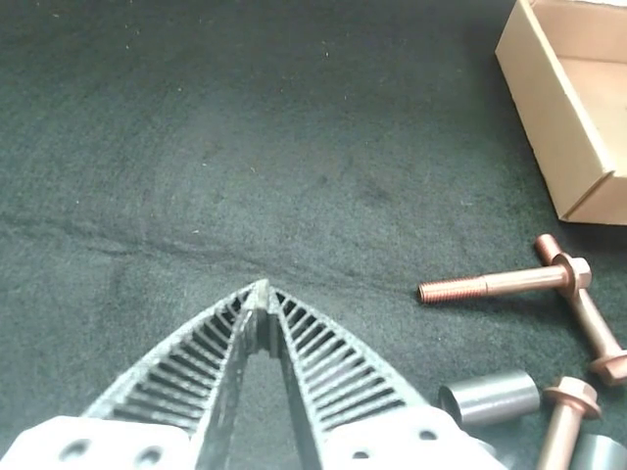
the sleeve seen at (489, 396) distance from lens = 17.1cm
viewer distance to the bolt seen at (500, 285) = 20.0cm
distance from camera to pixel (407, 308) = 20.1cm
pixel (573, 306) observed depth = 20.2cm
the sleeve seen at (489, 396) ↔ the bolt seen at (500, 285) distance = 5.1cm
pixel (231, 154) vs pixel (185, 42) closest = Pixel (231, 154)
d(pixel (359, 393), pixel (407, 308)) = 12.0cm
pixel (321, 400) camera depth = 8.6cm
